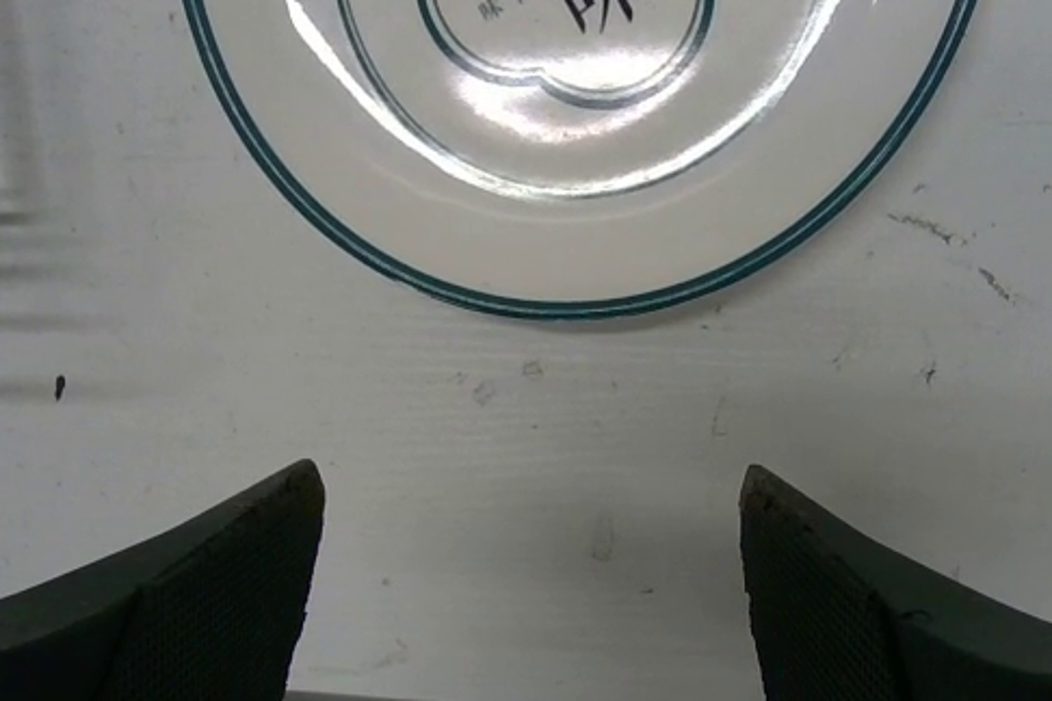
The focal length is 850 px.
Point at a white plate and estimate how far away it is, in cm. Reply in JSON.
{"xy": [555, 87], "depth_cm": 20.0}
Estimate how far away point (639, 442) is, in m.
0.23
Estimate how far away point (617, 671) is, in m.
0.25
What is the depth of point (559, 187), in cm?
20.5
